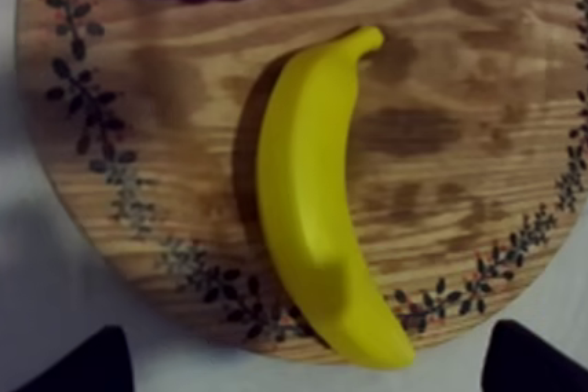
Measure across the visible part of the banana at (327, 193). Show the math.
Actual size: about 13.5 cm
Endpoints: (313, 46), (343, 357)
Size in pixels = sqrt((343 - 313)^2 + (357 - 46)^2) = 312 px
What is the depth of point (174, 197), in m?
0.219
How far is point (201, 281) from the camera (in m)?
0.228
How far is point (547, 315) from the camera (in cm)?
31.2
